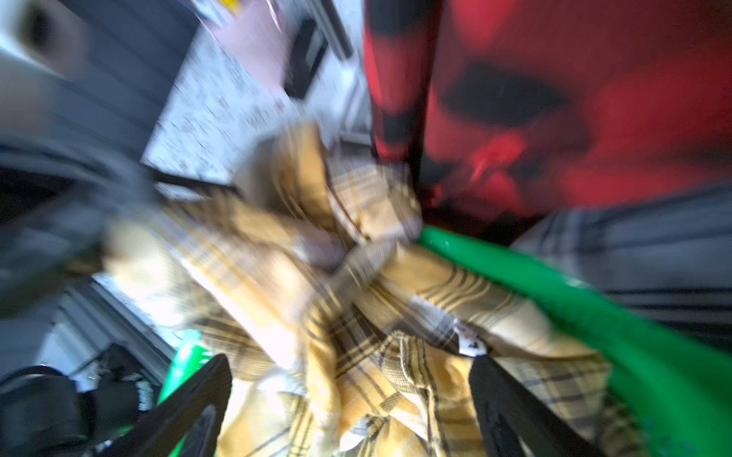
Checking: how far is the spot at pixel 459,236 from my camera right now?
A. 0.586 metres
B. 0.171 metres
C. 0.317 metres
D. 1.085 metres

B

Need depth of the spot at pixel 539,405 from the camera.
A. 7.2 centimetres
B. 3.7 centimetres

A

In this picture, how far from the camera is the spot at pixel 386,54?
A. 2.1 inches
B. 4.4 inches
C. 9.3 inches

B

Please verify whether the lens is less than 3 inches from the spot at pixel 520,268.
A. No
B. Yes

A

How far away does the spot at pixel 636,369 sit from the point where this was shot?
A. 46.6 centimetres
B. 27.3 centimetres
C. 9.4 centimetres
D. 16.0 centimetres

D

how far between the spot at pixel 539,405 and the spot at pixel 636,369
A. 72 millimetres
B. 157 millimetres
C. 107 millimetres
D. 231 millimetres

B

